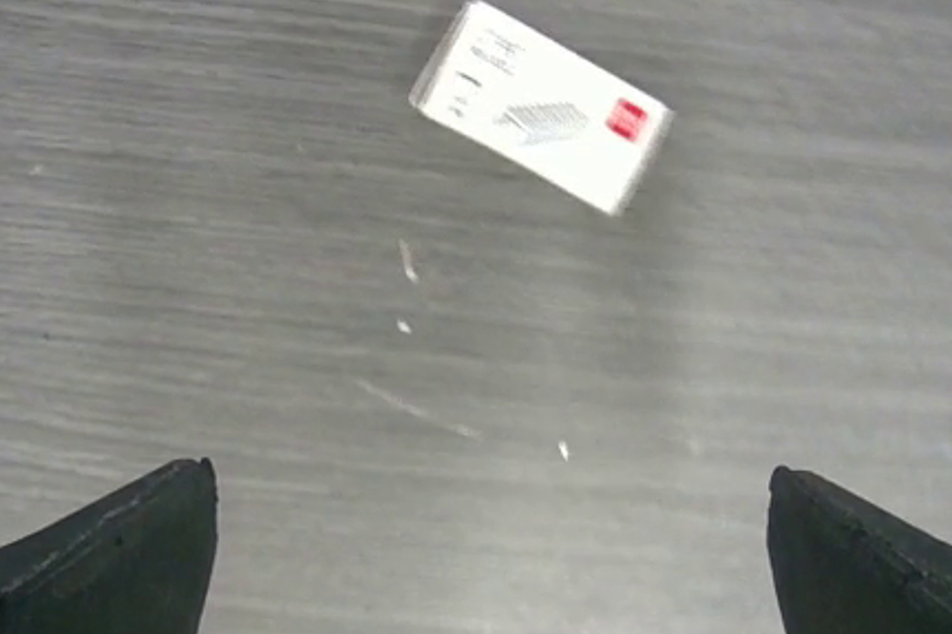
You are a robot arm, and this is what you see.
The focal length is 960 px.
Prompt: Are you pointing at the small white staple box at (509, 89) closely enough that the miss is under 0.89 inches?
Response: Yep.

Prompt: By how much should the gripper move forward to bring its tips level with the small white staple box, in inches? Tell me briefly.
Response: 4.8 inches forward.

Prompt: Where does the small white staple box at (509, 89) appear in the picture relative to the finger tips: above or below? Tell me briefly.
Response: In the picture, the small white staple box at (509, 89) is above the finger tips.

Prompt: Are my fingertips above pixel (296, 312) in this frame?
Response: Nope.

